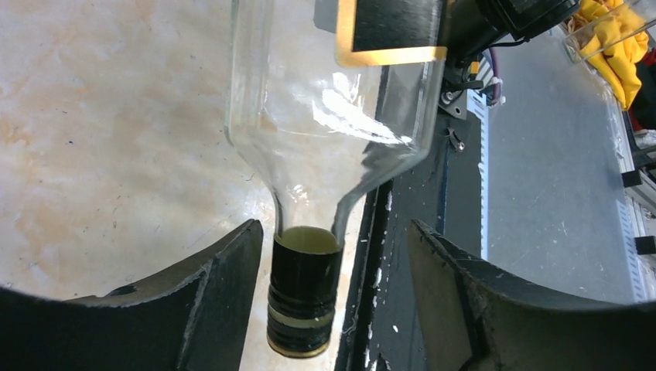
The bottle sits 63 millimetres from the gripper's fingertips.
